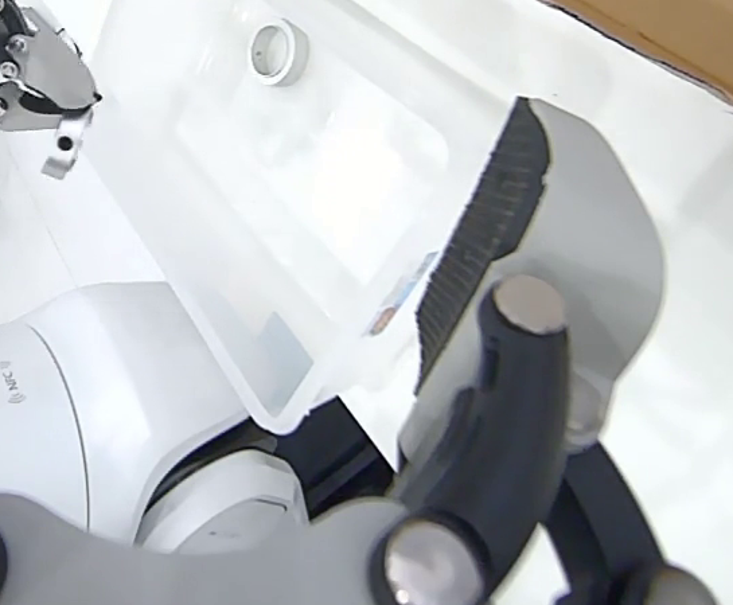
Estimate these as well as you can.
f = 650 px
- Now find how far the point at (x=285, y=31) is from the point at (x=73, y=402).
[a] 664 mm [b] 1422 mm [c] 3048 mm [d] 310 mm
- [d]
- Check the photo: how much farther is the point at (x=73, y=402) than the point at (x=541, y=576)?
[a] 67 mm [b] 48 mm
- [a]
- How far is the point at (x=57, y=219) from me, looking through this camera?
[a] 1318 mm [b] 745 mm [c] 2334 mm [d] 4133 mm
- [c]
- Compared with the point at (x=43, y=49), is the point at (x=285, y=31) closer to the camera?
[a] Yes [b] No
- [b]
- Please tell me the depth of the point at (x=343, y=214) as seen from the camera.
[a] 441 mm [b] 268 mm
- [a]
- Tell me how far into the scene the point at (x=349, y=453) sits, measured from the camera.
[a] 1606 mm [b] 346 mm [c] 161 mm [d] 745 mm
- [d]
